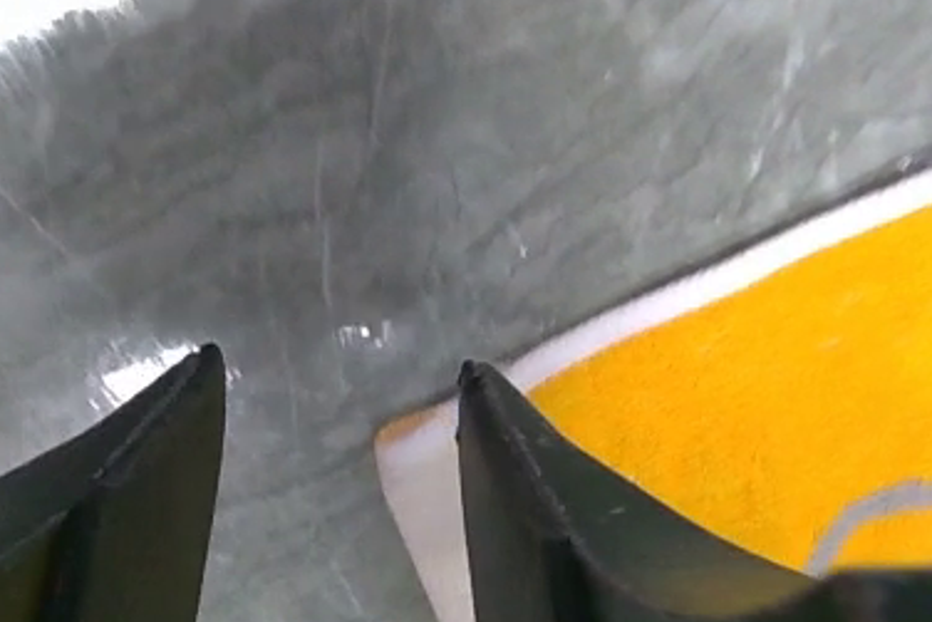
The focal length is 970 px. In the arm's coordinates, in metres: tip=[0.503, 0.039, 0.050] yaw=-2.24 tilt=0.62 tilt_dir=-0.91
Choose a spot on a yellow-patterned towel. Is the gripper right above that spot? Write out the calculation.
Yellow-patterned towel: at (923, 375)
Going straight down, the gripper lands at: (317, 308)
Offset right in the picture ≈ 0.131 m
Offset up in the picture ≈ -0.021 m
Picture right, in the arm's axes = (cos(yaw), sin(yaw)) = (cos(-2.24), sin(-2.24)) = (-0.620, -0.784)
Picture up, in the arm's axes = (-sin(yaw), cos(yaw)) = (0.784, -0.620)
Move = offset right × picture right + offset up × picture up = 0.131 × (-0.620, -0.784) + (-0.021) × (0.784, -0.620) = (-0.098, -0.090) m
Target = tip + move = (0.503, 0.039) + (-0.098, -0.090) = (0.405, -0.051) m
Length of the move = √((-0.098)² + (-0.090)²) = 0.133 m
Lined up (within 0.02 m)? 0.133 ≥ 0.02, so no
